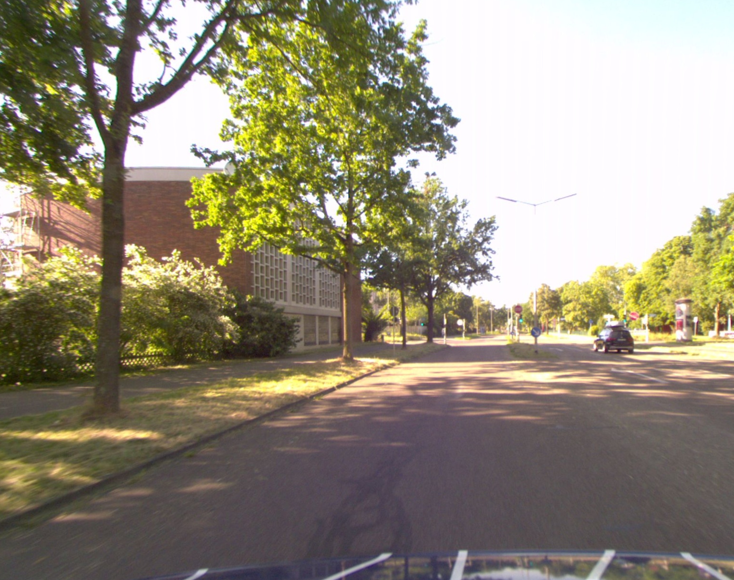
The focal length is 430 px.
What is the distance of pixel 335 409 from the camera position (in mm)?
9803

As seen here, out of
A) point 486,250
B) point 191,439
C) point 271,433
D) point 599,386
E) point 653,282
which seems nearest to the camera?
point 191,439

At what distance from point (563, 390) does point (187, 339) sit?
1512 cm

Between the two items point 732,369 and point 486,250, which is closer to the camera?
point 732,369

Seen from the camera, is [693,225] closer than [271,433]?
No

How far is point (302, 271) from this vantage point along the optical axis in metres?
33.5

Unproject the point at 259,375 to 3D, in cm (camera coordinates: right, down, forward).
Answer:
(-366, 317, 1685)

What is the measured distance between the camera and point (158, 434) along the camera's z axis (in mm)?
7432

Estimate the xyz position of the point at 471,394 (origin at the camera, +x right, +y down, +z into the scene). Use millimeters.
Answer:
(2664, 2622, 10401)

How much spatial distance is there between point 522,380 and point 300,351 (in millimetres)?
21017

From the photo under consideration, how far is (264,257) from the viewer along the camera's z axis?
94.0 ft

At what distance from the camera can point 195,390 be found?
12.6 m

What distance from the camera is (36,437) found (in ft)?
24.8

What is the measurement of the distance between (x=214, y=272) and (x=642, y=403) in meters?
19.5

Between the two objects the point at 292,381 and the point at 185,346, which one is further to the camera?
the point at 185,346

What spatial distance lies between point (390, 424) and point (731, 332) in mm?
62141

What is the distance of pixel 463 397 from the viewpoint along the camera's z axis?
10.2 metres

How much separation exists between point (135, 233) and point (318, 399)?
65.9 feet

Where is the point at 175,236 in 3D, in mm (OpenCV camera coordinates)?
(-9793, -2689, 26767)

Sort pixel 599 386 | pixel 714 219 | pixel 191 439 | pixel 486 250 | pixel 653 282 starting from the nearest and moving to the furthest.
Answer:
pixel 191 439
pixel 599 386
pixel 714 219
pixel 486 250
pixel 653 282

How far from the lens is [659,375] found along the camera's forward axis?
13.2m

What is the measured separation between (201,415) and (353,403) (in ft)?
10.4

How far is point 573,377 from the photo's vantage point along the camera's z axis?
1303 cm
